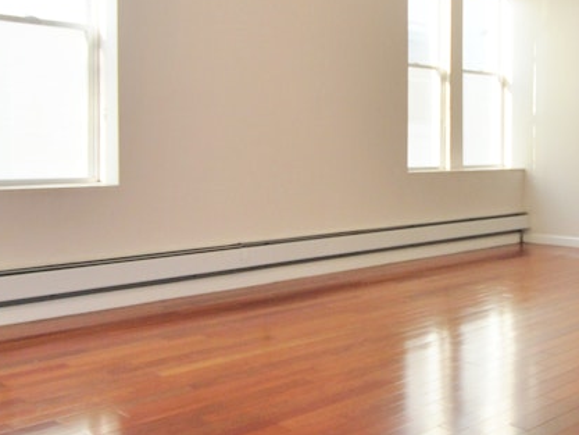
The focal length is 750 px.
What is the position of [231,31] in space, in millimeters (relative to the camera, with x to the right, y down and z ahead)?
(-356, -1230, 5028)

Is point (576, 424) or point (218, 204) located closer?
point (576, 424)

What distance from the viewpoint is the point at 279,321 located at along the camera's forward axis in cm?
421

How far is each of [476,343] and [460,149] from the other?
343 cm

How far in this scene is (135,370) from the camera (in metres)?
3.42

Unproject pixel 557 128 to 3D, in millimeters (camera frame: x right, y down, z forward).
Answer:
(2600, -863, 6873)

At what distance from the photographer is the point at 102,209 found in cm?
461

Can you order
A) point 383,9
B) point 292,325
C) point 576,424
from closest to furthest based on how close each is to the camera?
point 576,424
point 292,325
point 383,9

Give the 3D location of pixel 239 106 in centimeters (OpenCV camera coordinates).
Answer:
(-30, -75, 511)

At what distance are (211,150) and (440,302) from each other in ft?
5.79

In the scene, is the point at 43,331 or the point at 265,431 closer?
the point at 265,431

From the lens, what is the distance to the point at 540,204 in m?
7.12

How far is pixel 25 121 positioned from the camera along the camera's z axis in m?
4.49

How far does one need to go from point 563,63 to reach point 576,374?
4600mm

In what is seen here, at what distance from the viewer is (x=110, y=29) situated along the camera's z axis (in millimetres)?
4651

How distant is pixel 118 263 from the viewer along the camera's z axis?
4.66 metres

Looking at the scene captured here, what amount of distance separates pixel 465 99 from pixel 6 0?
400cm

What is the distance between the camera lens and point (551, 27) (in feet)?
22.4

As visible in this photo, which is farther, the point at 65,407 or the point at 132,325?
the point at 132,325

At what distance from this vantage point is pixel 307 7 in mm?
5400

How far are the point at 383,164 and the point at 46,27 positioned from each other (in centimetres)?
262

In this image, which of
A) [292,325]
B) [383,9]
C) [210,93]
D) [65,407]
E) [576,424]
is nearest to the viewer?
[576,424]

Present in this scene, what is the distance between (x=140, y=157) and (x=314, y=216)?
137cm
